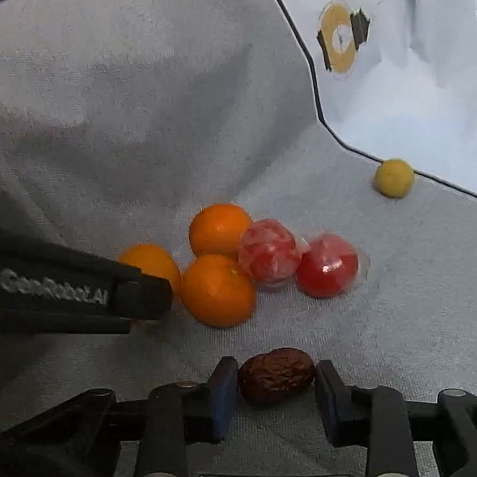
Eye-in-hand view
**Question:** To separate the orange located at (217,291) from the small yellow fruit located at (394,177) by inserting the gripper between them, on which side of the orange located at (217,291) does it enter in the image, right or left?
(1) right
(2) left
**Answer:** (1) right

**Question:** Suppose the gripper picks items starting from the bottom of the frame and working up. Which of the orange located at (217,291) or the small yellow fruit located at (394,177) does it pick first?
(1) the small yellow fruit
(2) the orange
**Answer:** (2) the orange

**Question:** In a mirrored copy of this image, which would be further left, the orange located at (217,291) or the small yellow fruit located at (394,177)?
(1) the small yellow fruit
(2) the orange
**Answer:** (1) the small yellow fruit

